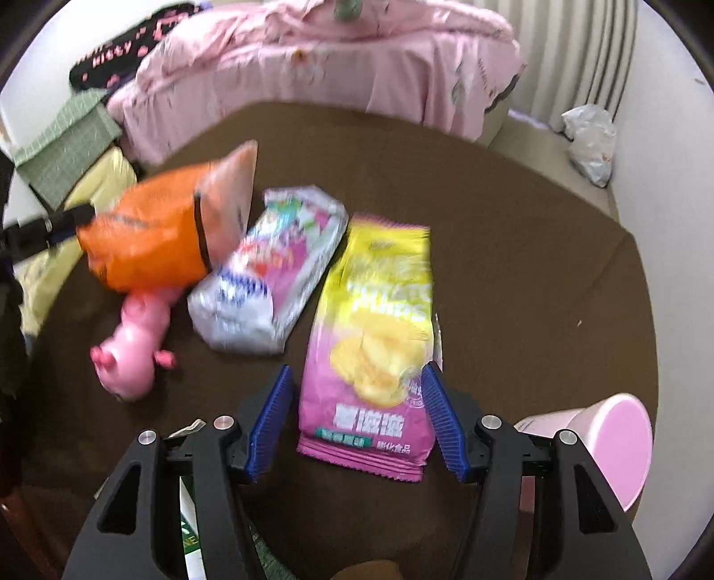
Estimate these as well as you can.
Question: Compute the depth of pixel [457, 127] in camera coordinates. Tell me briefly.
Answer: About 375 mm.

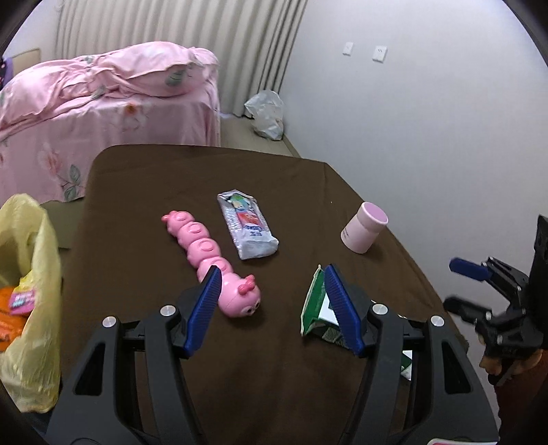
Question: Compute the depth of pixel [248, 147] in camera coordinates. Tell me briefly.
Answer: About 1593 mm.

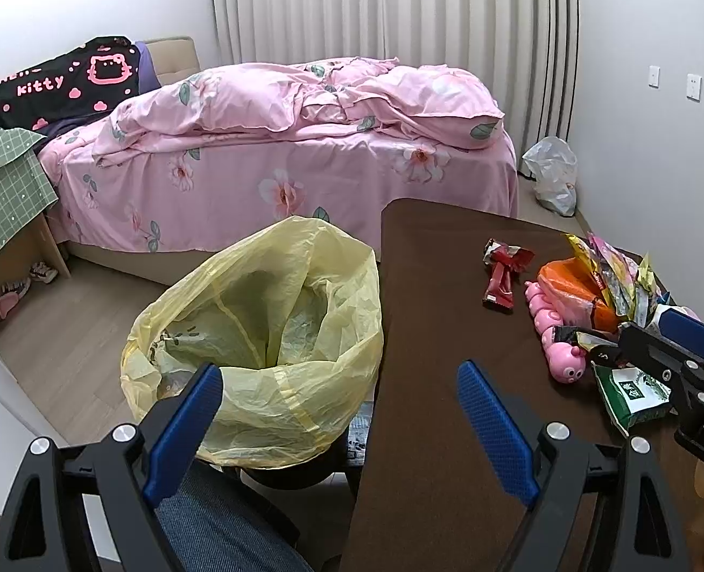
Question: Compute the depth of pixel [464, 540] in camera coordinates. Tell me briefly.
Answer: About 162 mm.

